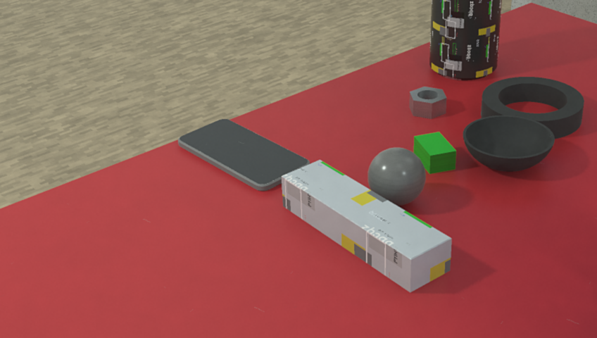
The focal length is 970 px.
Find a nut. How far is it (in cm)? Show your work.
Pixel: (427, 102)
Opposite edges: (410, 102), (445, 102)
Size in the image = 445 - 410 = 35 px
Physical size ≈ 4.1 cm
Depth = focal length × physical size / size in the image = 970 × 4.1 / 35 = 113.6 cm
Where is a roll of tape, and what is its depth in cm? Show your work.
Pixel: (536, 94)
Opposite edges: (484, 89), (582, 116)
Size in the image = √((582 - 484)² + (116 - 89)²) = 102 px
Physical size ≈ 11.4 cm
Depth = focal length × physical size / size in the image = 970 × 11.4 / 102 = 108.4 cm
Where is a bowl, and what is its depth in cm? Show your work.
Pixel: (507, 142)
Opposite edges: (464, 143), (553, 143)
Size in the image = 553 - 464 = 89 px
Physical size ≈ 9.2 cm
Depth = focal length × physical size / size in the image = 970 × 9.2 / 89 = 100.3 cm
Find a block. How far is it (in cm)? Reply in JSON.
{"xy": [435, 152], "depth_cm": 99.9}
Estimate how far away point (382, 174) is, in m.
0.925
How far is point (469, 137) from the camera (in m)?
1.027
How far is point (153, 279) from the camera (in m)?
0.866
